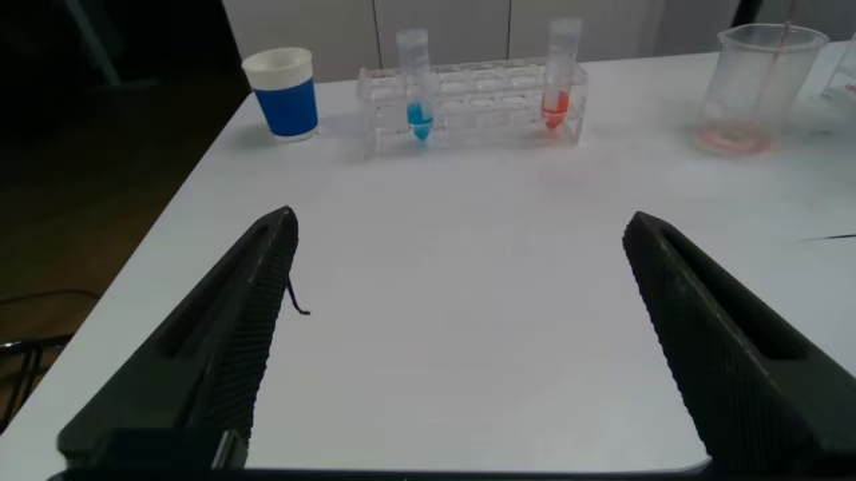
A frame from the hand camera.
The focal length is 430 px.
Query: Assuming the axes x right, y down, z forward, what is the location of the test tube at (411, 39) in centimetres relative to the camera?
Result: [-0.9, -20.2, 43.5]
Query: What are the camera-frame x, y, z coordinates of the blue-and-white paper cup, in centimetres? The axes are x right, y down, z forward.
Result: [-15.1, -15.3, 48.9]
